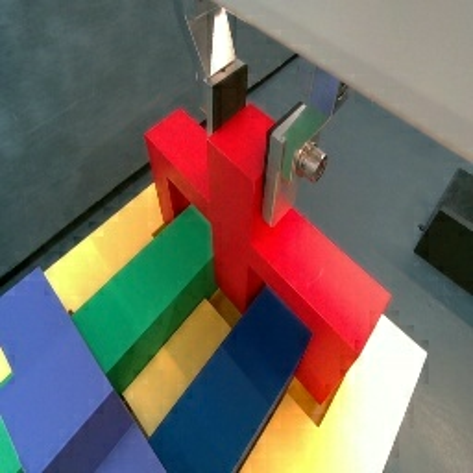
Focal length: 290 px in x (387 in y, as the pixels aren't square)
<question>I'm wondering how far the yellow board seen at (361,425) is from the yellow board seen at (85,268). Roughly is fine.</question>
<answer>20 cm</answer>
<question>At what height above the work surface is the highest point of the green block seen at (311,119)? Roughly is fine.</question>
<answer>17 cm</answer>
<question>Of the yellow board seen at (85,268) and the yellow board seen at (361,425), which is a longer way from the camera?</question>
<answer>The yellow board seen at (85,268)</answer>
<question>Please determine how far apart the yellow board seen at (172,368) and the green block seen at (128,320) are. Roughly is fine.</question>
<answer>4 cm</answer>
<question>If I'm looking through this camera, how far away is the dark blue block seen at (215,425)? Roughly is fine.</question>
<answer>14 cm</answer>
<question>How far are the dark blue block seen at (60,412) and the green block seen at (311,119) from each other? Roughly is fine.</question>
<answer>12 cm</answer>
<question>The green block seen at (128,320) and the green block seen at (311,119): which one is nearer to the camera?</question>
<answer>The green block seen at (311,119)</answer>
